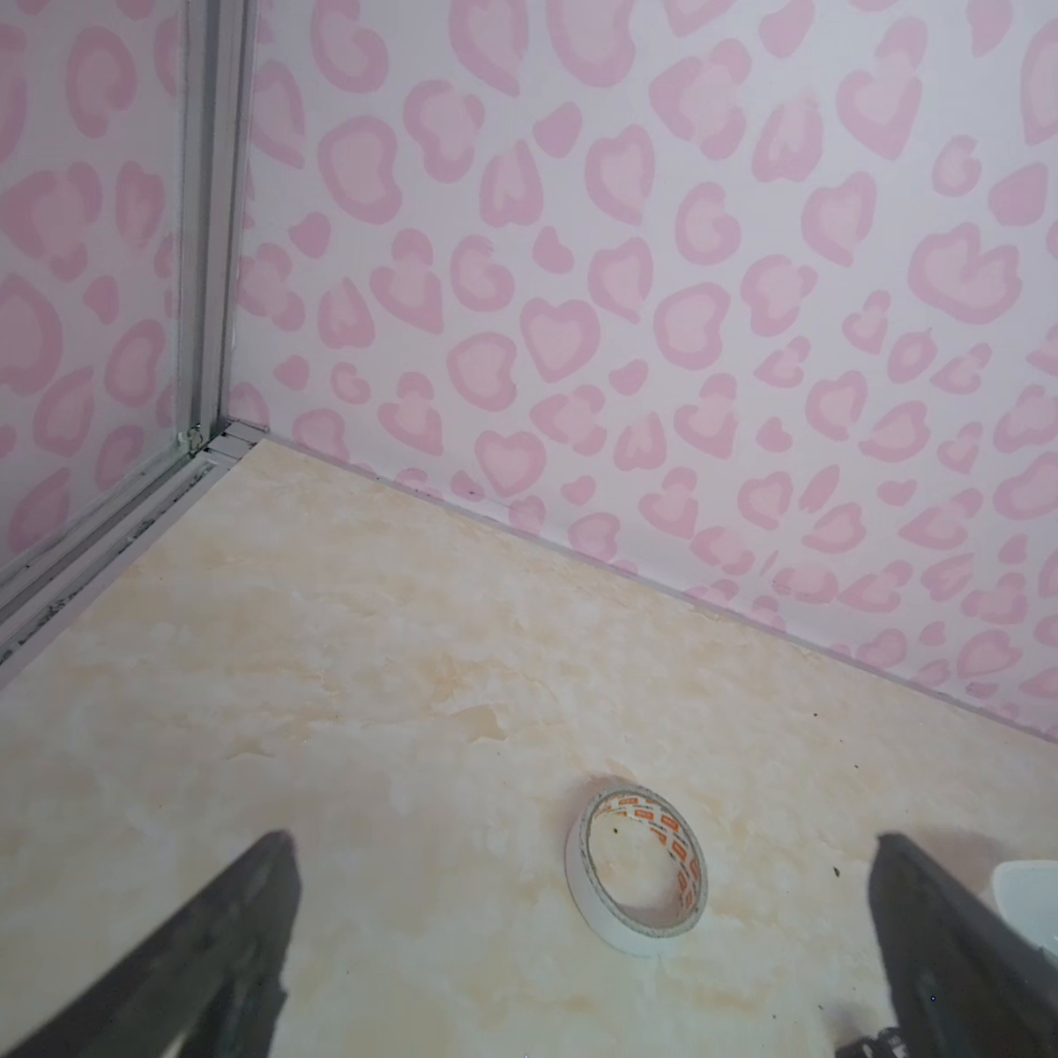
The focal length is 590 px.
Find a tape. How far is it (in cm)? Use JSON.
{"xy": [632, 806], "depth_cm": 41.7}
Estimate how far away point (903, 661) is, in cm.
72.5
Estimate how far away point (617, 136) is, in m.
0.465
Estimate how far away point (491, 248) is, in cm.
51.0
